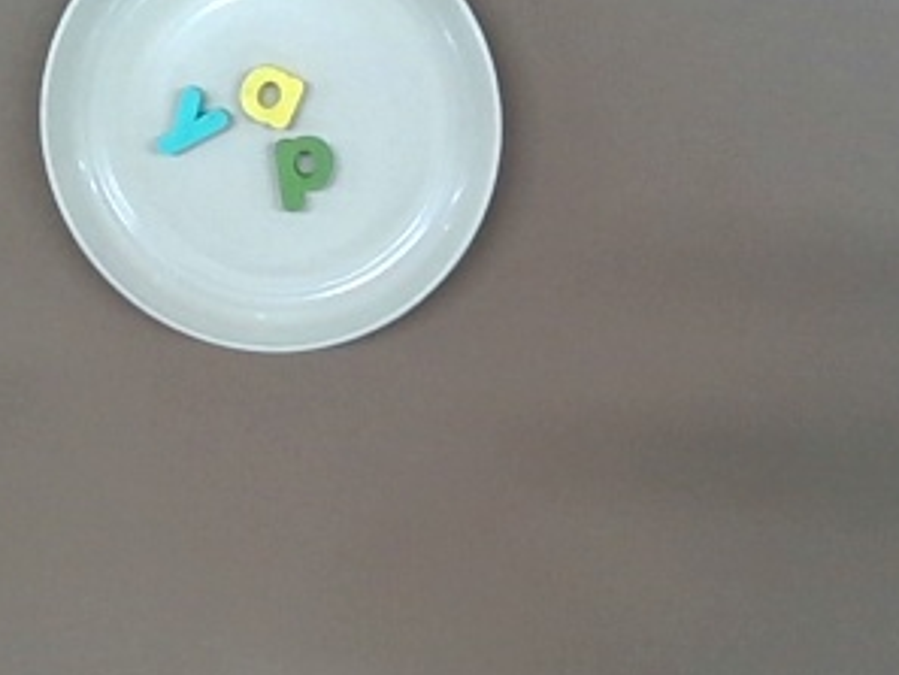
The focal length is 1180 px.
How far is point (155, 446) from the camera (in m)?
0.574
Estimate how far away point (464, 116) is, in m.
0.507
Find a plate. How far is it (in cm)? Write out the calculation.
Pixel: (273, 213)
Opposite edges: (40, 121), (500, 121)
Size in the image = 500 − 40 = 460 px
Physical size ≈ 19.8 cm
Distance = focal length × physical size ÷ size in the image = 1180 × 19.8 ÷ 460 = 50.8 cm
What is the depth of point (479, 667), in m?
0.601
